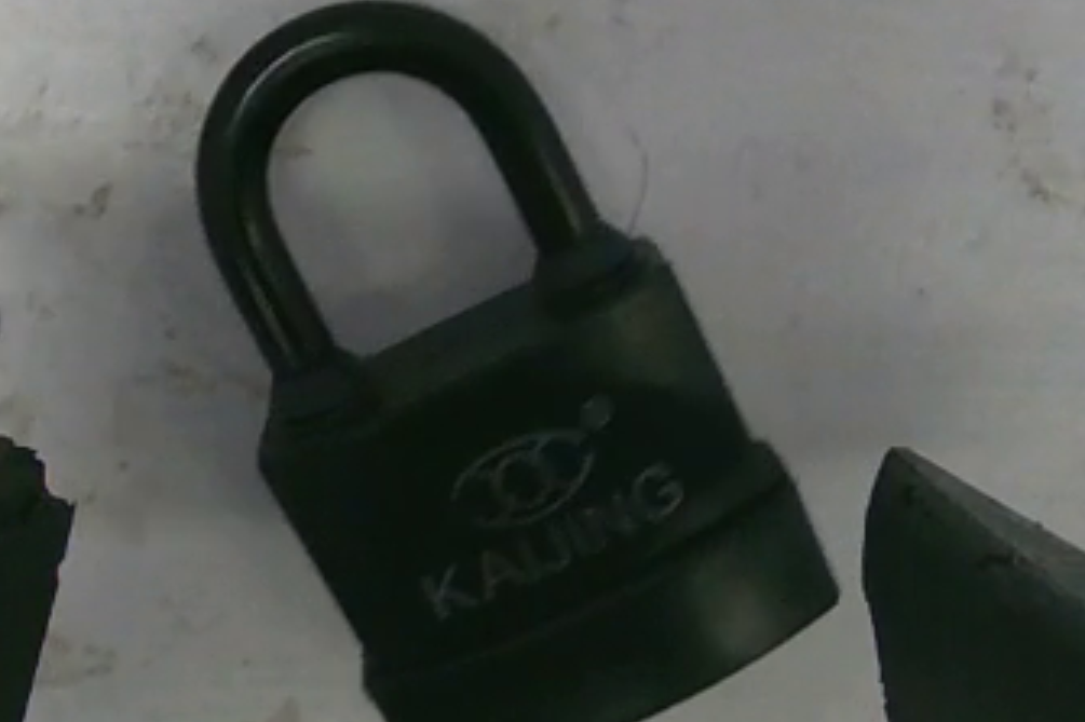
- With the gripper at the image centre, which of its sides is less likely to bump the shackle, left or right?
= right
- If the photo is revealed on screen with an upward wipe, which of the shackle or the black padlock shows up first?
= the black padlock
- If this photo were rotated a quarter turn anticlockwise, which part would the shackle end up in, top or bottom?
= bottom
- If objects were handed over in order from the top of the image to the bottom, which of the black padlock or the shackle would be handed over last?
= the black padlock
